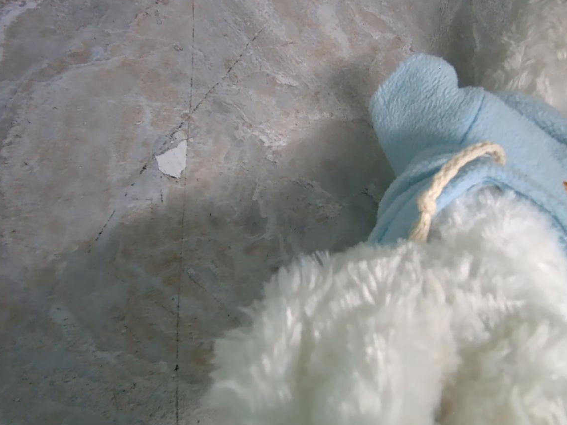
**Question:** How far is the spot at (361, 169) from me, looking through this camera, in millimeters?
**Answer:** 215 mm

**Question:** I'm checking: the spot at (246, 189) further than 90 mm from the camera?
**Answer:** yes

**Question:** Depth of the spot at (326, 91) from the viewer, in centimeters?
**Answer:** 23.0 cm

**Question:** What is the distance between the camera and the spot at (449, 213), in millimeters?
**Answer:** 119 mm

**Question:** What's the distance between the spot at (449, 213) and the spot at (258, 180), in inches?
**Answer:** 4.6 in

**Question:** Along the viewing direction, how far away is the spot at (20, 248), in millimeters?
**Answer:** 181 mm

